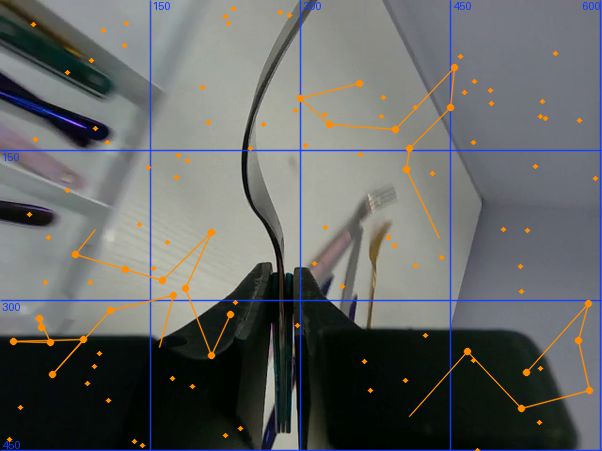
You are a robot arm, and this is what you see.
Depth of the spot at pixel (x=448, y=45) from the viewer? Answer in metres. 0.527m
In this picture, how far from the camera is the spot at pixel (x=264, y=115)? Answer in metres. 0.333m
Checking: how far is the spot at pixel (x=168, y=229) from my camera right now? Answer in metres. 0.276m
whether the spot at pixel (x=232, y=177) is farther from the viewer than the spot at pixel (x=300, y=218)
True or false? False
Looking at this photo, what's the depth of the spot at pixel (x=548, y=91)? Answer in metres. 0.541m
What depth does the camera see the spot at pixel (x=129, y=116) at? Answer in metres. 0.241m
